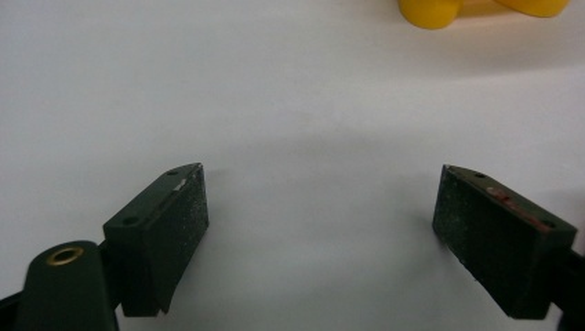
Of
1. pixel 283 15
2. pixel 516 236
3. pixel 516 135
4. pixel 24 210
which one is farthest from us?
pixel 283 15

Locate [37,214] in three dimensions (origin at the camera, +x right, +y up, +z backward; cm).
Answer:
(-7.9, -1.5, -9.2)

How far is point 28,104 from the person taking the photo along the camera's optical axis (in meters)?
0.126

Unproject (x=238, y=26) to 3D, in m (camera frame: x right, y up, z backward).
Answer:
(-0.028, 0.070, -0.150)

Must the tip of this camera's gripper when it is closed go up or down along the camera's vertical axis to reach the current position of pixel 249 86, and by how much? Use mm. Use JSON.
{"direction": "up", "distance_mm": 42}

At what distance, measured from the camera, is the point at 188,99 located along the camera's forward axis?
0.127 meters

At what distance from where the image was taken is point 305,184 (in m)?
0.109

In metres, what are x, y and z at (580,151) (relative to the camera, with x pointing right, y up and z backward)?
(0.114, 0.006, -0.118)

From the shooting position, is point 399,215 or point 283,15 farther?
point 283,15

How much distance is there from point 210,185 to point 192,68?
0.061 meters

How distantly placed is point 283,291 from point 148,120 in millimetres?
86

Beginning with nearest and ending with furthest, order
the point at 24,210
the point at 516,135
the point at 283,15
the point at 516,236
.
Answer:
the point at 516,236, the point at 24,210, the point at 516,135, the point at 283,15

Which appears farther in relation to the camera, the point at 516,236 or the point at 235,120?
the point at 235,120

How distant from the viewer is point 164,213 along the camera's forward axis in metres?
0.067

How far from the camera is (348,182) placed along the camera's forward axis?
0.110 meters

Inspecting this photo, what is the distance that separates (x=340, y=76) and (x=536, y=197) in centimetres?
8.9

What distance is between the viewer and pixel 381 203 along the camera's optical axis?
0.106 m

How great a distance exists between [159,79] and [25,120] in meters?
0.055

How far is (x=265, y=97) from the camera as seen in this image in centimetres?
12.9

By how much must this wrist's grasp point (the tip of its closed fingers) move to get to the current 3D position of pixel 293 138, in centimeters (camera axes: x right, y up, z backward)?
(-0.9, 1.8, -0.5)

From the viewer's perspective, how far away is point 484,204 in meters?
0.072

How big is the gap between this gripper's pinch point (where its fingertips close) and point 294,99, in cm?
3.9

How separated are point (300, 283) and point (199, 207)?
39 mm

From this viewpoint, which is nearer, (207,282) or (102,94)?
(207,282)

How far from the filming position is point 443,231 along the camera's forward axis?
87 millimetres

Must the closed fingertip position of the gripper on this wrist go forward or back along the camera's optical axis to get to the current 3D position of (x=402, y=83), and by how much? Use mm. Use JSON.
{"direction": "forward", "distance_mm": 20}
